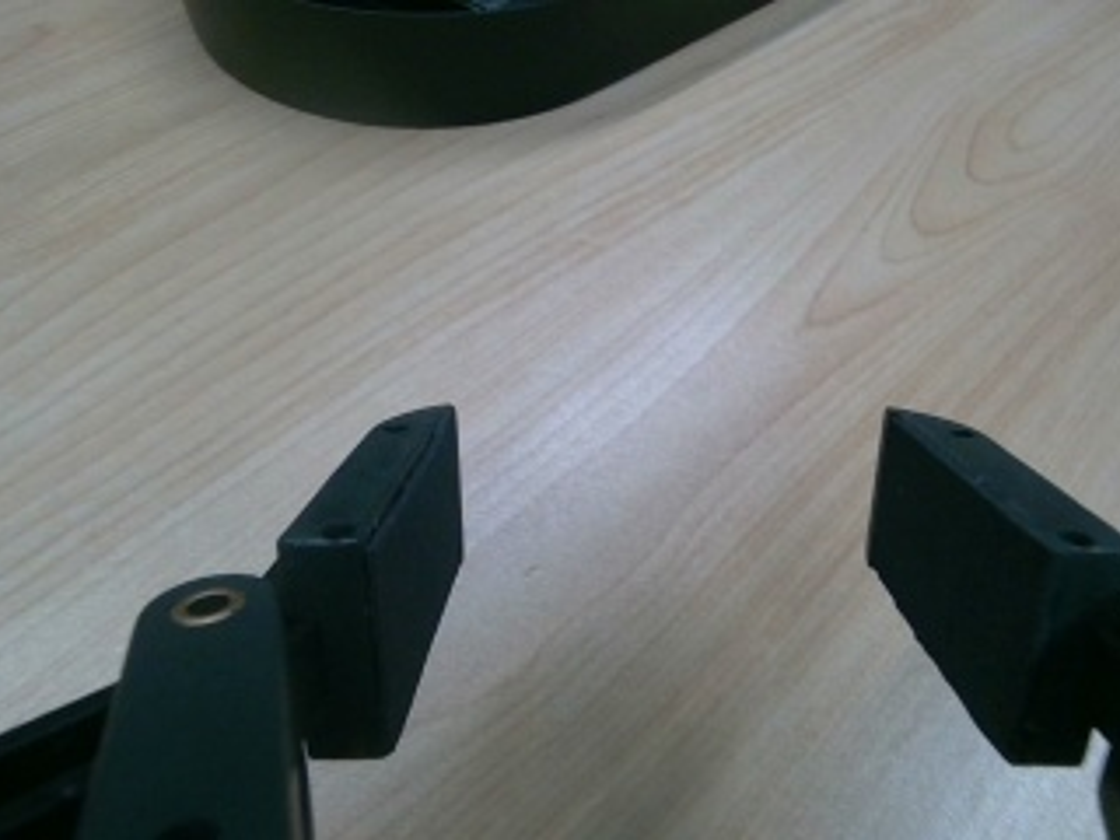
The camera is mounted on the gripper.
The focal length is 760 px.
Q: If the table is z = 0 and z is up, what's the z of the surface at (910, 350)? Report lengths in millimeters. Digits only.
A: 0
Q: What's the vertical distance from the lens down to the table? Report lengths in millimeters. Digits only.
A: 128
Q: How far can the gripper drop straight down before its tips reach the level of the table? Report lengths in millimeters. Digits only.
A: 30
